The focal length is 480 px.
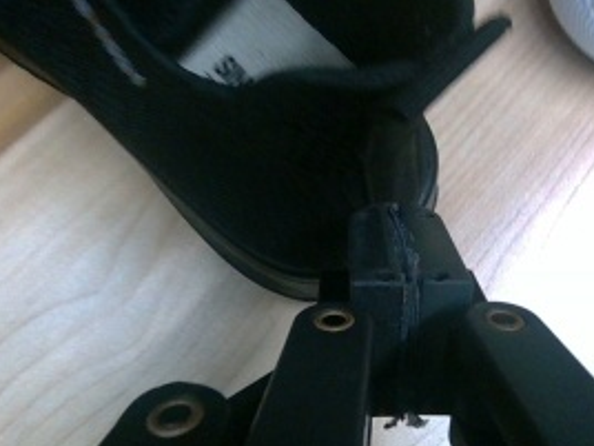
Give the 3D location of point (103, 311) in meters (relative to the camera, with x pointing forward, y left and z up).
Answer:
(0.187, 0.071, -0.033)

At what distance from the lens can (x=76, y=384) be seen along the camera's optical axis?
0.596ft

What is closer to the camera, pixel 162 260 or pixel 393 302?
pixel 393 302

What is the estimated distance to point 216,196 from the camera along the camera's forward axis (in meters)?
0.164

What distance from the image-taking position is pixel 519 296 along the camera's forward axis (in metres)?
0.174

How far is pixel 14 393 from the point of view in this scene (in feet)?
0.600

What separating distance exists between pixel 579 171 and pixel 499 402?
15.8cm

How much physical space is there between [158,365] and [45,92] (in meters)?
0.116

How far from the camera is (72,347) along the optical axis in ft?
0.606

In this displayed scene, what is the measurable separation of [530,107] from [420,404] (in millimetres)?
153

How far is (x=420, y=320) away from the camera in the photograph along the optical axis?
80 mm

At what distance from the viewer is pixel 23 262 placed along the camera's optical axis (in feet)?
0.635

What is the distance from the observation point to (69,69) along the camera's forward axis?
0.566 feet

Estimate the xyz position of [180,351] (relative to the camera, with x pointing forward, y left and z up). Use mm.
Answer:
(181, 42, -47)

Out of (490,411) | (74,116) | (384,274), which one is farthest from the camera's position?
(74,116)

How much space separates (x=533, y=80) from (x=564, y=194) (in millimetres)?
50

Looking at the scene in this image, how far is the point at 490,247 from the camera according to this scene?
0.179 meters

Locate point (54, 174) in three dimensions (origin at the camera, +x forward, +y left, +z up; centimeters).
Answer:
(20.1, 9.5, 1.9)

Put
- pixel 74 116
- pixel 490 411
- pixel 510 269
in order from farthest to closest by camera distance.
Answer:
pixel 74 116, pixel 510 269, pixel 490 411

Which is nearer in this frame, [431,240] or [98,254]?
[431,240]

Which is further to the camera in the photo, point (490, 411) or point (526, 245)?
point (526, 245)

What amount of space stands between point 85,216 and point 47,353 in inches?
2.07
